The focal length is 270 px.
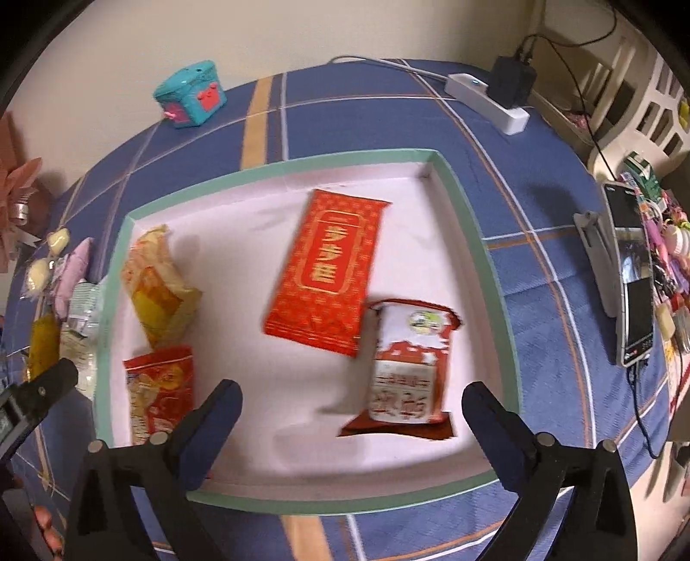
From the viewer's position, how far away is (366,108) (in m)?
0.246

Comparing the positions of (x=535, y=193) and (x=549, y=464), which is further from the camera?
(x=535, y=193)

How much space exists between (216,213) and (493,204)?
0.243 meters

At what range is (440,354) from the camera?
13.3 centimetres

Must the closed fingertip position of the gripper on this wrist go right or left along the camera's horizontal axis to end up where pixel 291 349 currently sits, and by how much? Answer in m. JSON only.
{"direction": "left", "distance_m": 0.038}

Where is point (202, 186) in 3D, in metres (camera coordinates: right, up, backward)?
(-0.124, 0.099, -0.184)

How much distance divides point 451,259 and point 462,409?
0.116 meters

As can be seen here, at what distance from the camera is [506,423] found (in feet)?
0.228

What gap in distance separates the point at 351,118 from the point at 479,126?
0.153 m

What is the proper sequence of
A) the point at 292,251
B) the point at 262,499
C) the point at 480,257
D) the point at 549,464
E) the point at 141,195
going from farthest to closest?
the point at 141,195
the point at 292,251
the point at 480,257
the point at 262,499
the point at 549,464

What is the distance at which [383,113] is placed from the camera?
24.1 centimetres

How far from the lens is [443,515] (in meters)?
0.124

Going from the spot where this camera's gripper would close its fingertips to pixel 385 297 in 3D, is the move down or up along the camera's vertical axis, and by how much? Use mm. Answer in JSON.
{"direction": "up", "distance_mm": 41}

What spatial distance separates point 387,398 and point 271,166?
184mm

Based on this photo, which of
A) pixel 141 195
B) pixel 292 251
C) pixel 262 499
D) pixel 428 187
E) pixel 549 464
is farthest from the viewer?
pixel 141 195

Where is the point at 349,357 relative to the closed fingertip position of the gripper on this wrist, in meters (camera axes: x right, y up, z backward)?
(-0.001, 0.003, -0.032)

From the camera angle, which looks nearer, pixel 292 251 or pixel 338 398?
pixel 338 398

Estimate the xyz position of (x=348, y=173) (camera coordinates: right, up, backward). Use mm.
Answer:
(-1, 106, -197)

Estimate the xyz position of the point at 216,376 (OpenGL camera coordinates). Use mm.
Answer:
(-90, -49, -160)

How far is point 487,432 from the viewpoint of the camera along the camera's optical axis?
7.6 cm

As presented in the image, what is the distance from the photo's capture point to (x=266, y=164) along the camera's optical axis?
8.72 inches

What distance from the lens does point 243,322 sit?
0.563 ft

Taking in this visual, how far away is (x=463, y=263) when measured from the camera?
17.3cm

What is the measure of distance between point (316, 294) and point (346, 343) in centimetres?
3.5

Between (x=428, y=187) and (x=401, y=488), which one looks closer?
(x=401, y=488)

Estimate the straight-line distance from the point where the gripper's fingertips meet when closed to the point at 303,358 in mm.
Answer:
44

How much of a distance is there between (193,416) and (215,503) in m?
0.090
